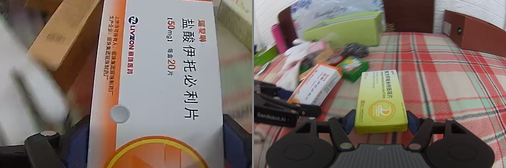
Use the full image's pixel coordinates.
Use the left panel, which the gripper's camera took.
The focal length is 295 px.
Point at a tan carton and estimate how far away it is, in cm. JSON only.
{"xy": [70, 26], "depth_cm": 17.9}
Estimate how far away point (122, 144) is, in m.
0.129
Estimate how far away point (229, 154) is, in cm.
12.2
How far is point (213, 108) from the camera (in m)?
0.137
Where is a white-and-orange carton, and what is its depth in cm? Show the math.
Position in the image: (161, 82)
Endpoints: (91, 95), (221, 93)
Apparent span = √((221 - 91)² + (95 - 93)²) = 130 px
True span ≈ 6.3 cm
Distance = focal length · true span / apparent span = 295 · 6.3 / 130 = 14.3 cm
